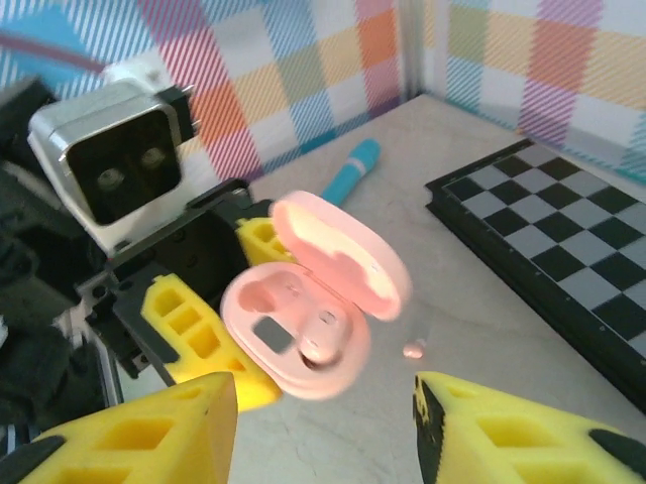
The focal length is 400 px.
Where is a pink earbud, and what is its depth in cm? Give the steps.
Pixel: (324, 335)
Edges: (307, 364), (338, 308)
Span in pixels = √((338 − 307)² + (364 − 308)²) = 64 px
Actual span ≈ 2.2 cm
Depth = focal length × actual span / span in pixels = 400 × 2.2 / 64 = 13.8 cm
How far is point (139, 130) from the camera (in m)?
0.138
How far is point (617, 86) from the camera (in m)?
0.527
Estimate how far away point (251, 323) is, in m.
0.142
